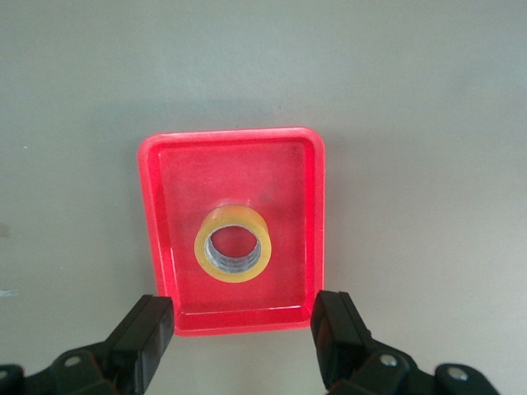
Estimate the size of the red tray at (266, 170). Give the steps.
Real size ≈ 26.4 cm
Endpoints: (149, 236), (323, 227)
Apparent size = √((323 − 149)² + (236 − 227)²) = 174 px
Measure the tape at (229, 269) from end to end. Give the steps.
Real size ≈ 11.8 cm
Endpoints: (233, 205), (233, 282)
Apparent size = 282 − 205 = 77 px
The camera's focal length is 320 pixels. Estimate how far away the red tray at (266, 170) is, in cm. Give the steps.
Depth = focal length × real size ÷ apparent size = 320 × 26.4 ÷ 174 = 48.6 cm
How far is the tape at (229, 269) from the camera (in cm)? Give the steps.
Depth = focal length × real size ÷ apparent size = 320 × 11.8 ÷ 77 = 49.0 cm
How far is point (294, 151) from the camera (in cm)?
48.2
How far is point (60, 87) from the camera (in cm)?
44.2
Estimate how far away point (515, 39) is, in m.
0.457
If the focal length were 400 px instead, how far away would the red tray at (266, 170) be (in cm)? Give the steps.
Depth = focal length × real size ÷ apparent size = 400 × 26.4 ÷ 174 = 60.7 cm
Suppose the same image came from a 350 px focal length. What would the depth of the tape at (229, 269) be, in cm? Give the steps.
Depth = focal length × real size ÷ apparent size = 350 × 11.8 ÷ 77 = 53.6 cm
